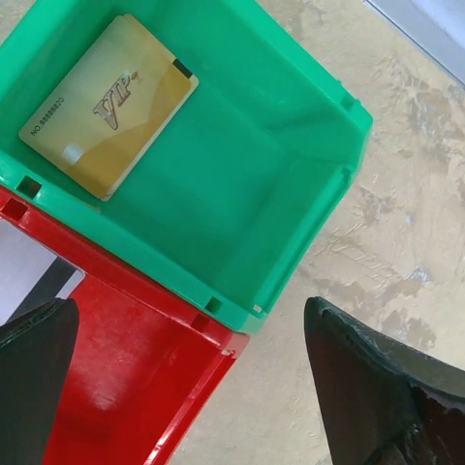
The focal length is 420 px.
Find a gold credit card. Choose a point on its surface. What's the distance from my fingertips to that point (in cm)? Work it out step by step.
Where the fingertips would meet: at (188, 307), depth ≈ 14.8 cm
Gold credit card: at (94, 126), depth ≈ 22.6 cm
Forward = object depth − fingertip depth = 22.6 − 14.8 = 7.8 cm
Right of the fingertips ≈ -5.6 cm
Down from the fingertips ≈ -8.5 cm
Total distance = √(forward² + right² + down²) = √(7.8² + (-5.6)² + (-8.5)²) = 12.8 cm
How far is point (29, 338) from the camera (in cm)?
10.7
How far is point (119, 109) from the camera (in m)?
0.229
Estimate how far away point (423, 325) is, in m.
0.334
